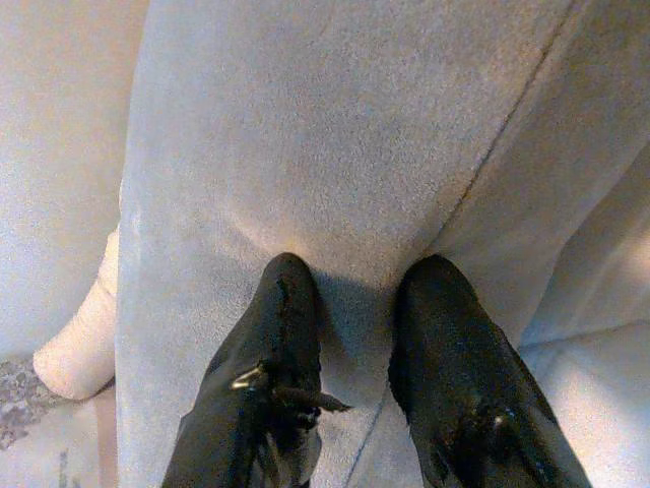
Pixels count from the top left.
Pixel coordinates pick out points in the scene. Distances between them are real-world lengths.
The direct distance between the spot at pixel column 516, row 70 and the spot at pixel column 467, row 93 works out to 0.7 centimetres.
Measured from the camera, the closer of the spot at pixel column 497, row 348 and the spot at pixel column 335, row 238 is the spot at pixel column 497, row 348.
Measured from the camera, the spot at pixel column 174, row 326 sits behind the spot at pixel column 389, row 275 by 7.4 centimetres.
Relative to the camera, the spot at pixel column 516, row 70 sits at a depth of 6.2 centimetres.
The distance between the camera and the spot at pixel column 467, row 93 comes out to 6.5 centimetres.
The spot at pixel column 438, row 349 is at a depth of 6.7 centimetres.
